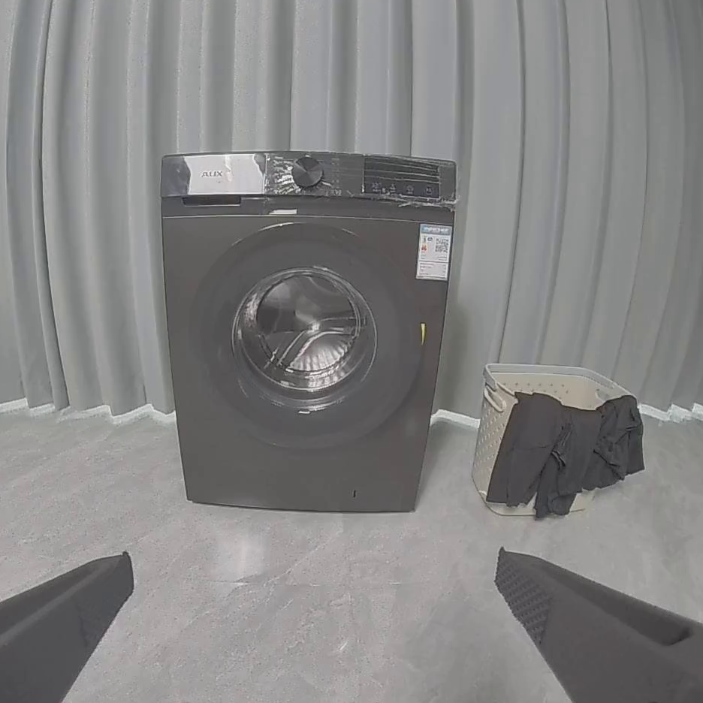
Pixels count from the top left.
**In this image, is the grey washing machine narrower than 110 cm? True or false?**
True.

**depth of the cream perforated laundry basket
Use cm.**
Approx. 104.4 cm.

**Guess how far the dark garment at 559,449 is from the lens. Use cm.**
Approx. 77.9 cm.

